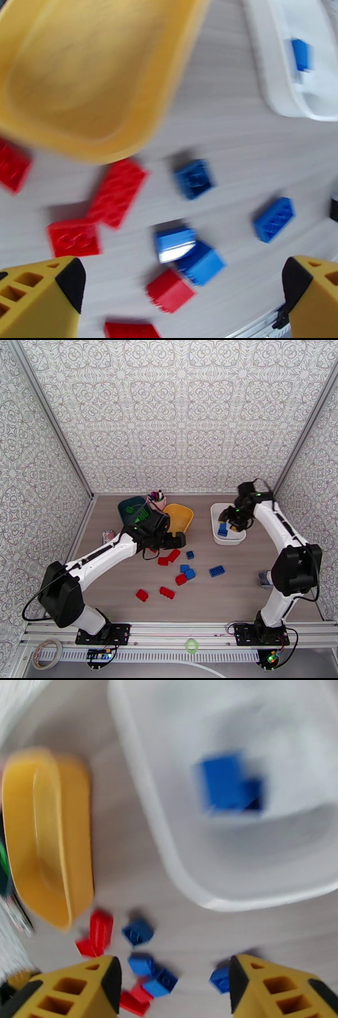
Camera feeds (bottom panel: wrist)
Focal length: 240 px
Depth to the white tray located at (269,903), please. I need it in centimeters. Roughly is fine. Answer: 15
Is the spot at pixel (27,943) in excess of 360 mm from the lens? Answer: Yes.
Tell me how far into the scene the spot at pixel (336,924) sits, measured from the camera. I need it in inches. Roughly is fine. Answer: 8
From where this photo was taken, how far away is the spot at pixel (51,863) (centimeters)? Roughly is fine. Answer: 36
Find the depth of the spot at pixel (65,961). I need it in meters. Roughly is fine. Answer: 0.47
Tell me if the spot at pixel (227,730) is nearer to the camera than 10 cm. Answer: No.
